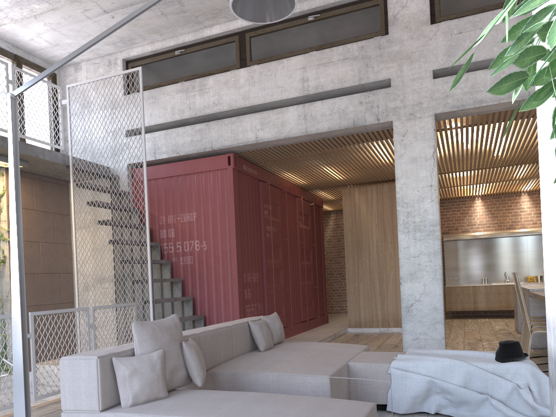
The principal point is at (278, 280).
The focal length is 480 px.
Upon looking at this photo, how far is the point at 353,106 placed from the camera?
21.2 feet

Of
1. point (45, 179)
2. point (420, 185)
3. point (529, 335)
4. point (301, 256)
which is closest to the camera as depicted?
point (529, 335)

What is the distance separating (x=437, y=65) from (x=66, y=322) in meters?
6.86

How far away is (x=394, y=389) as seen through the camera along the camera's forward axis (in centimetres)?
421

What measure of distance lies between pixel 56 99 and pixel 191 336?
20.9ft

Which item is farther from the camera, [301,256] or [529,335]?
[301,256]

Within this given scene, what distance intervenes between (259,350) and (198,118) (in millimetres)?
4150

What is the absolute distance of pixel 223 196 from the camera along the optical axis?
7.35 metres

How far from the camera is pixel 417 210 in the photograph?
6.17 metres

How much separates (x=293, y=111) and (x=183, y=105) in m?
1.86

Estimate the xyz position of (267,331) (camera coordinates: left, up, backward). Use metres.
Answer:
(0.11, -0.56, -5.24)

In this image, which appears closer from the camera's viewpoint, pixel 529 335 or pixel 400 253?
pixel 529 335

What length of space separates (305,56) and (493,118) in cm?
273

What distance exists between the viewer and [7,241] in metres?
7.09

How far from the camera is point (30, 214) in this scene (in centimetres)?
746

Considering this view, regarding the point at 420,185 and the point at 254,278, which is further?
the point at 254,278

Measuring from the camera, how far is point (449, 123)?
6.50 metres

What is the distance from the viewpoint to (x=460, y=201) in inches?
524

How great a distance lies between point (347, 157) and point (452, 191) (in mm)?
5028

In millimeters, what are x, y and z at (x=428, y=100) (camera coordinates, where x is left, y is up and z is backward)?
(-1923, 2300, -6100)

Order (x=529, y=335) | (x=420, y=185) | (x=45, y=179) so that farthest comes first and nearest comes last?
(x=45, y=179), (x=420, y=185), (x=529, y=335)

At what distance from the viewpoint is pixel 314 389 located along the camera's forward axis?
12.7 feet

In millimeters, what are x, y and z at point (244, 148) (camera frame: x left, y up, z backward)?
(509, 2007, -7253)
